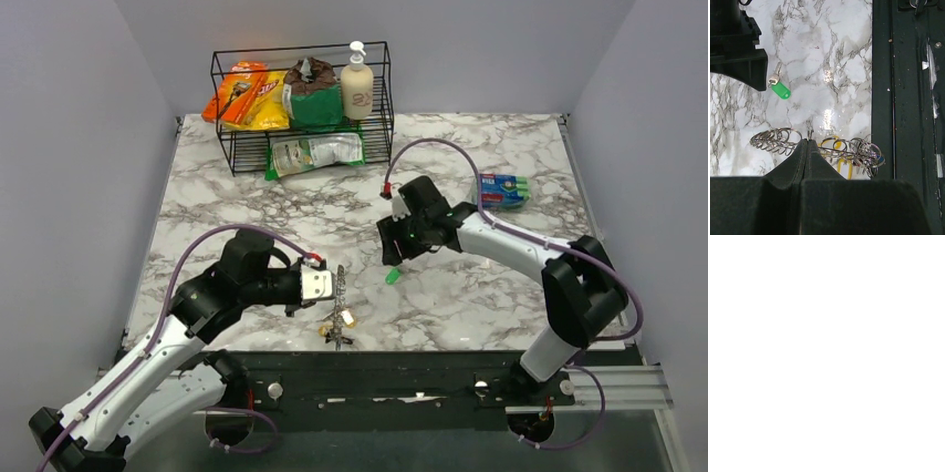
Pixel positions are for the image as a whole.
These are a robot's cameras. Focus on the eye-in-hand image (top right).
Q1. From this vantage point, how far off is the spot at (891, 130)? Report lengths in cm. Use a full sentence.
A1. Seen from the camera, the spot at (891, 130) lies at a depth of 33.3 cm.

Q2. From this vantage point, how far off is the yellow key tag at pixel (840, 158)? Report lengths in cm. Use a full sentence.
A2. Seen from the camera, the yellow key tag at pixel (840, 158) lies at a depth of 32.8 cm.

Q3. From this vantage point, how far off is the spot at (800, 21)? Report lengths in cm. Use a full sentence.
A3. Seen from the camera, the spot at (800, 21) lies at a depth of 41.8 cm.

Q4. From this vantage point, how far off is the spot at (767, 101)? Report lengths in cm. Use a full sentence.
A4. Seen from the camera, the spot at (767, 101) lies at a depth of 38.4 cm.

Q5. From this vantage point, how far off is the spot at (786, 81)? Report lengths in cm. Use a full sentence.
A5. Seen from the camera, the spot at (786, 81) lies at a depth of 38.8 cm.

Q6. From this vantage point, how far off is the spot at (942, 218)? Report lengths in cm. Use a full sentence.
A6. Seen from the camera, the spot at (942, 218) lies at a depth of 28.6 cm.

